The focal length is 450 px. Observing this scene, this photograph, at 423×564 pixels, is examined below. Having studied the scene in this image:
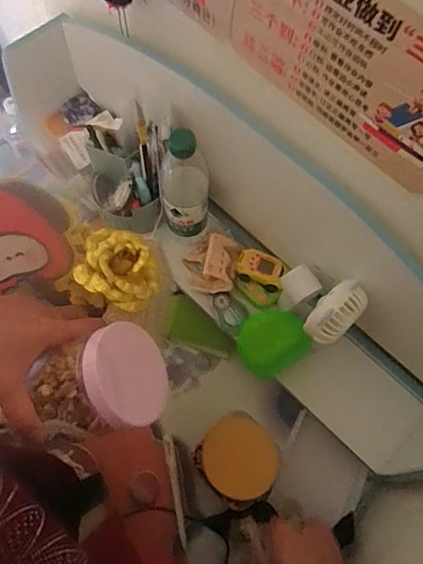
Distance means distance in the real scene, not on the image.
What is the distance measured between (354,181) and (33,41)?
1.607ft

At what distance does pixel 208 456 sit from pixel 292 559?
13.9 centimetres

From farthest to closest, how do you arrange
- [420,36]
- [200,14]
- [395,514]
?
[395,514] → [200,14] → [420,36]

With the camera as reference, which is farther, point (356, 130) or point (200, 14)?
point (200, 14)

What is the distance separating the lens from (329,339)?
51.5 cm

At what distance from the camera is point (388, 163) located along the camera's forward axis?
1.414ft

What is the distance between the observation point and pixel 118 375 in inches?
14.11

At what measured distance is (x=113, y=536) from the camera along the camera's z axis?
49.1 centimetres

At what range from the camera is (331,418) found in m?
0.646

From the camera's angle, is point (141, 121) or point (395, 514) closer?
point (141, 121)

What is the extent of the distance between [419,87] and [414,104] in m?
0.017

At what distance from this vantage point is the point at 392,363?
2.065ft

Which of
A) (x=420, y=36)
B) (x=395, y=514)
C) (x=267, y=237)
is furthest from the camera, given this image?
(x=267, y=237)

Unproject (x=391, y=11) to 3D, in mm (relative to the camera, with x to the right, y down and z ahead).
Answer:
(130, -195, 328)

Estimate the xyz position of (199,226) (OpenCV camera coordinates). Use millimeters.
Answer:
(-18, -81, 649)

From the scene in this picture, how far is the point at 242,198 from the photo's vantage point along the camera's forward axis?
25.68 inches

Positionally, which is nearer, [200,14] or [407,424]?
[200,14]

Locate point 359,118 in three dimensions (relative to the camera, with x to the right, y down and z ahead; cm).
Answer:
(13.5, -15.0, 41.6)

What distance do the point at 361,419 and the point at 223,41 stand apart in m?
0.508

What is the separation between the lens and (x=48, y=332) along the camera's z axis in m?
0.379

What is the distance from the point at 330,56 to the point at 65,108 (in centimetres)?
51.1

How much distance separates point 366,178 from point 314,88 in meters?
0.105

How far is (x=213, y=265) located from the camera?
0.631 m
